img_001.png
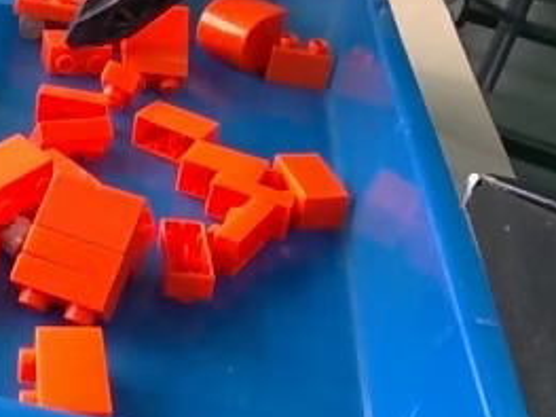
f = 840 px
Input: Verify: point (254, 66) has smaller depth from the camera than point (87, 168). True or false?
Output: false
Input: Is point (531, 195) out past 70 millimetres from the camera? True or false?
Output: true
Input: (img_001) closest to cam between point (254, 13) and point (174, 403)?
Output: point (174, 403)
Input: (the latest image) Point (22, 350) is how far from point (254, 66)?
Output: 239 millimetres
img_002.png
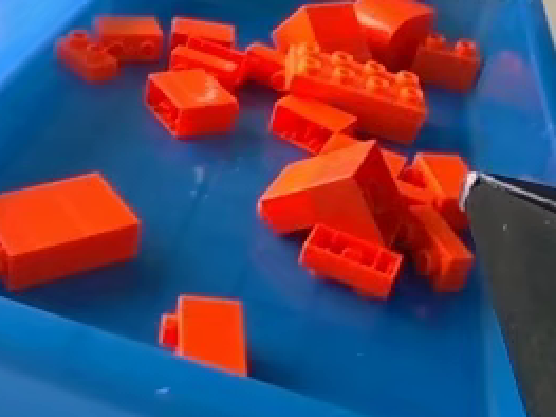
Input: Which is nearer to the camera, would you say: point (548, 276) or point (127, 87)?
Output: point (548, 276)
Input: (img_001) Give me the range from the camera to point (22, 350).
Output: 205 millimetres
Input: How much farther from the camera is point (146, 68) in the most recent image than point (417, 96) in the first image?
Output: 83 millimetres
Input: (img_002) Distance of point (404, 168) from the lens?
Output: 323 millimetres
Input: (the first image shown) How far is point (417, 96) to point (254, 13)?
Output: 149 millimetres
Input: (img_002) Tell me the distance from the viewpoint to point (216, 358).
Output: 214 millimetres
